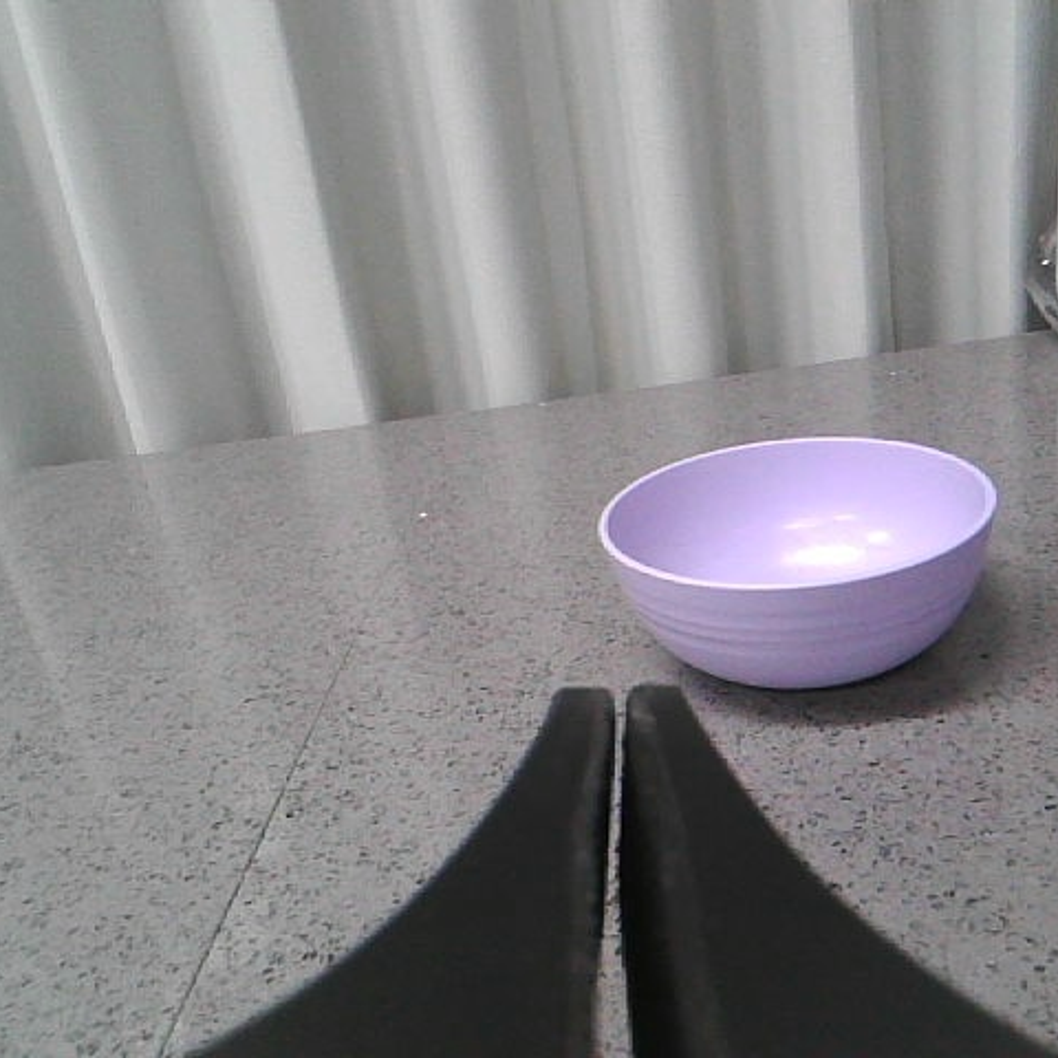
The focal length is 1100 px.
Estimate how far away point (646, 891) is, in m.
0.085
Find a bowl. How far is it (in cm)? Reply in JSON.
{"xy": [790, 563], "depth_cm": 43.7}
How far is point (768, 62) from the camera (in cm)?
73.4
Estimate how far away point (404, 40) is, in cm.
71.1
